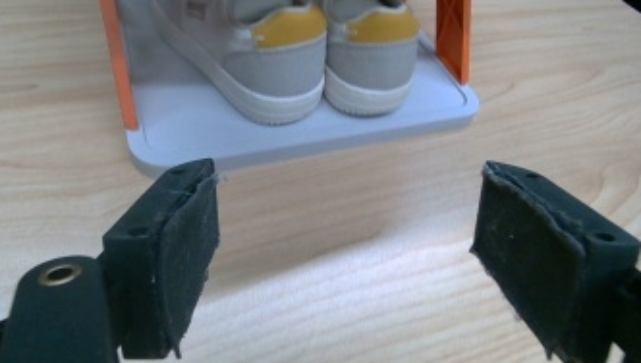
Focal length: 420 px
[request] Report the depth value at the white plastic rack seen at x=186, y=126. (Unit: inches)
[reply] Around 9.6 inches.
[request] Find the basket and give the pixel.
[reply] Not in frame.
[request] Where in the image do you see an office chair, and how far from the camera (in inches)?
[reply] Not found.
